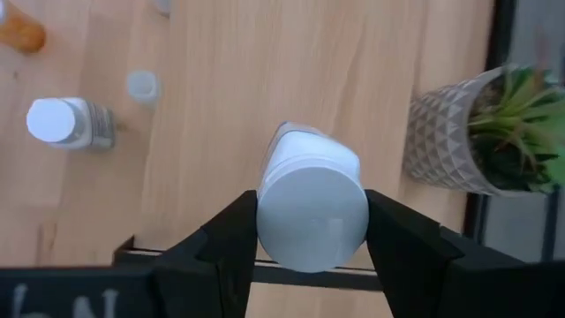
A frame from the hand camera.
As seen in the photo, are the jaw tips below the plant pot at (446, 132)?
yes

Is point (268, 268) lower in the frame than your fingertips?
yes

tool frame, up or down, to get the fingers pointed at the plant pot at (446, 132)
down

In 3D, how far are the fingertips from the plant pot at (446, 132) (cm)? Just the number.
24.3

